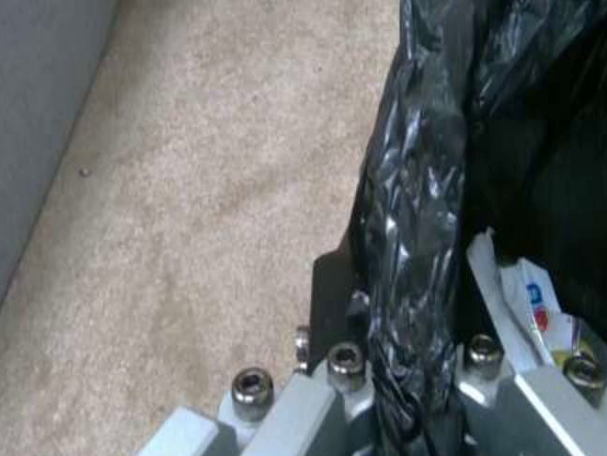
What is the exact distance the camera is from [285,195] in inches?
19.62

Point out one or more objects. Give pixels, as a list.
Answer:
- trash bin (605, 144)

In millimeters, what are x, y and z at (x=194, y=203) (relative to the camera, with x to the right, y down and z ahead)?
(-119, -20, 512)

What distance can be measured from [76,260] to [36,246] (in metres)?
0.057

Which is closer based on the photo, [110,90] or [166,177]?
[166,177]

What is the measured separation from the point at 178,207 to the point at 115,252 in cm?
7.5

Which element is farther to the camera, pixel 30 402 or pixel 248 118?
pixel 248 118

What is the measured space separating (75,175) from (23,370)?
19.2 centimetres

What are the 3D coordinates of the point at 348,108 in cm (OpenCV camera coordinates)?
(5.4, -10.6, 54.9)

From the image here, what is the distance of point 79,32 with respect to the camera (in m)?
0.608

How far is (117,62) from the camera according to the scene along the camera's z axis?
66.0cm

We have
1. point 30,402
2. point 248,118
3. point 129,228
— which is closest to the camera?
point 30,402

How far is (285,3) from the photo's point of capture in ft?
2.212

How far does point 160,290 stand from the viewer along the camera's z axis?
46.3 centimetres

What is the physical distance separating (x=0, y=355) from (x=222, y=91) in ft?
1.083

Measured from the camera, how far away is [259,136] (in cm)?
54.8

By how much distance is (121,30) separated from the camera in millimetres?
698

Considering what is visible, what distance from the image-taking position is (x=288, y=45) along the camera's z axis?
2.049ft
